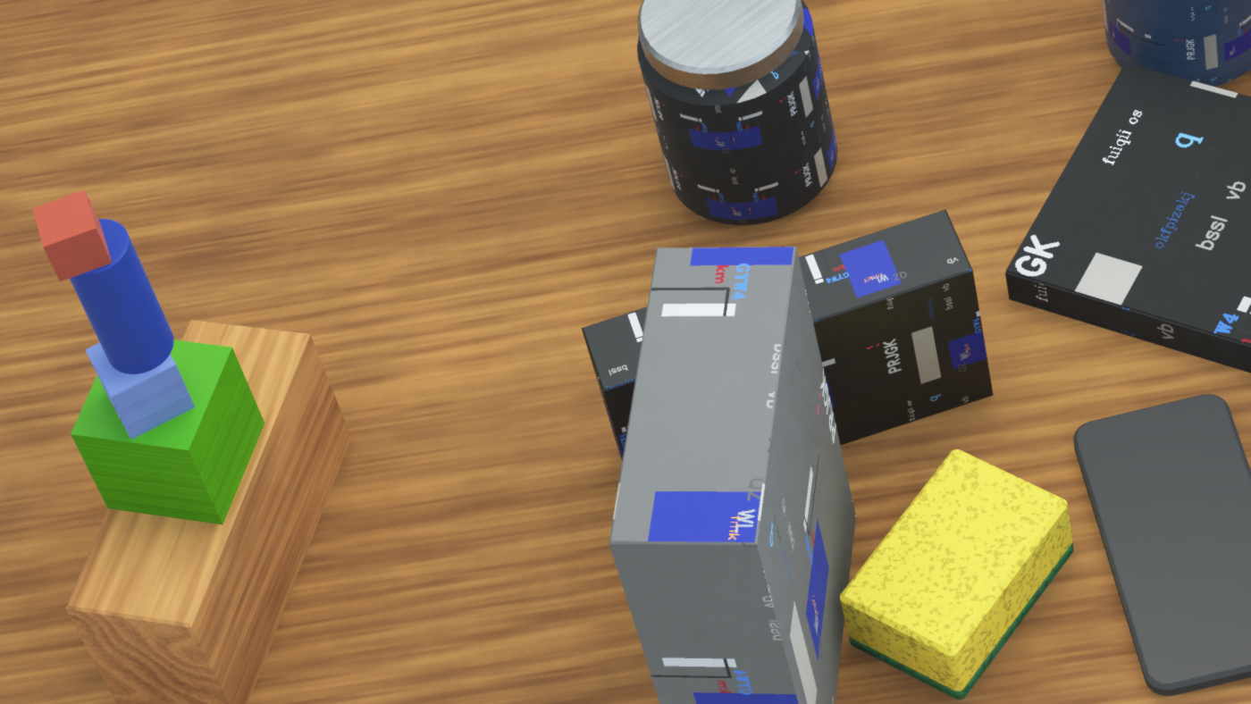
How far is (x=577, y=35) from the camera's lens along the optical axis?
5.980ft

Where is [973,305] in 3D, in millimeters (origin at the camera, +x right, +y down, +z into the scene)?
(153, -21, 1586)

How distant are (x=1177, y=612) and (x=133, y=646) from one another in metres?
0.45

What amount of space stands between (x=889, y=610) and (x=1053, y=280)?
20.1 cm

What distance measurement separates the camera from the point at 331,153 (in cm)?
180.3

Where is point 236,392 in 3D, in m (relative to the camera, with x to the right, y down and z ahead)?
(-0.169, 0.018, 1.566)

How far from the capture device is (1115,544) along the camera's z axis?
5.146ft

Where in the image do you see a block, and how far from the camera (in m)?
[180,448], 1.527 m

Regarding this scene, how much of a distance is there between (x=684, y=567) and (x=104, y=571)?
30.1cm

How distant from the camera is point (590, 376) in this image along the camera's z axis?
168.8 centimetres

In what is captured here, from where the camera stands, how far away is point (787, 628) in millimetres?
1440

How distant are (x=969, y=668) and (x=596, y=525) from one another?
196mm

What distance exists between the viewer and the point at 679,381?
1.43 meters

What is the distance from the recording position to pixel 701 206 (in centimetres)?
172.0

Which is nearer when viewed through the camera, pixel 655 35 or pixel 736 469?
pixel 736 469

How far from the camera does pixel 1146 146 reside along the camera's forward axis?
5.530ft

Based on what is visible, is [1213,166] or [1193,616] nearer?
[1193,616]

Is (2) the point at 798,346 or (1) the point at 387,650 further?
(1) the point at 387,650
